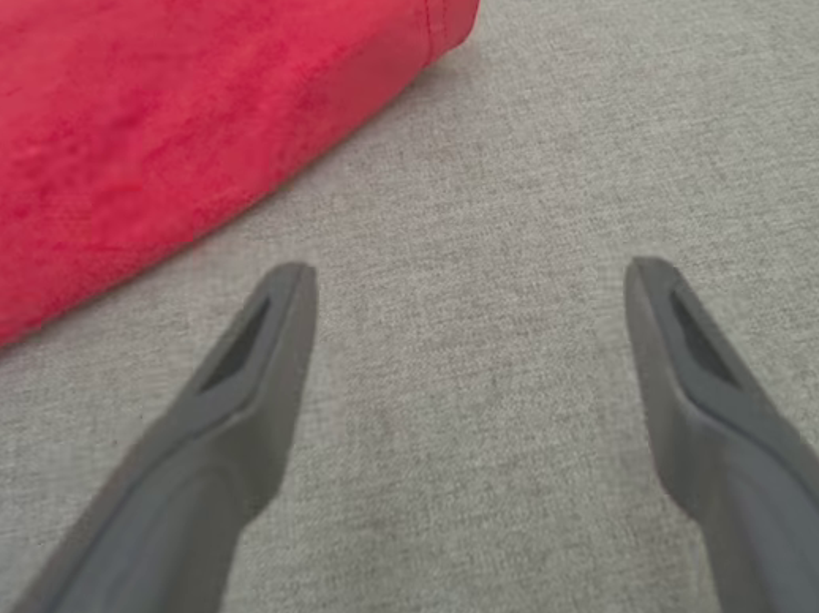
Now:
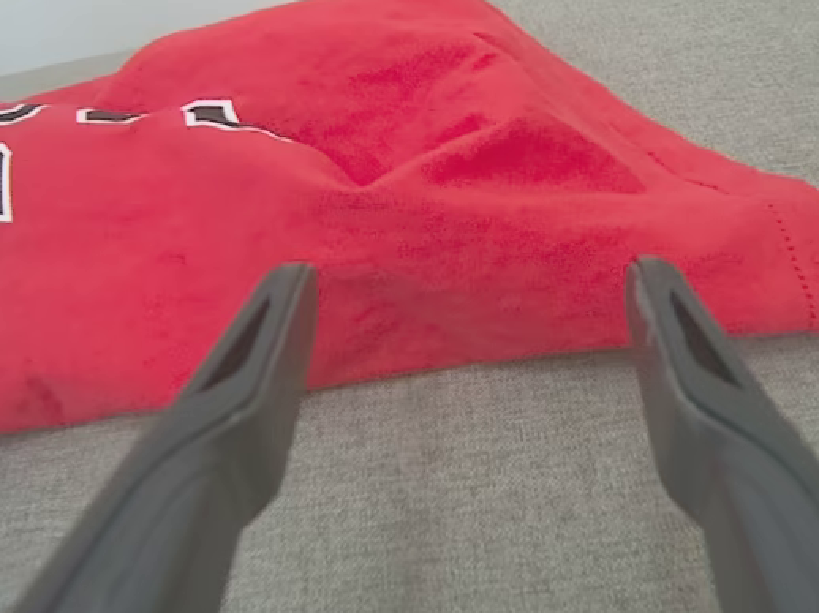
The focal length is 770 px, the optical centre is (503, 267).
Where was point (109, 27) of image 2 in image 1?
out of view
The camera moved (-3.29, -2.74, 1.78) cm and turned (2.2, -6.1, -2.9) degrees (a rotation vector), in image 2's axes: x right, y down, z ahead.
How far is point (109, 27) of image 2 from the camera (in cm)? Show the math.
Same point in image 1: out of view, so can't triangulate
Estimated depth ~ 57.0 cm
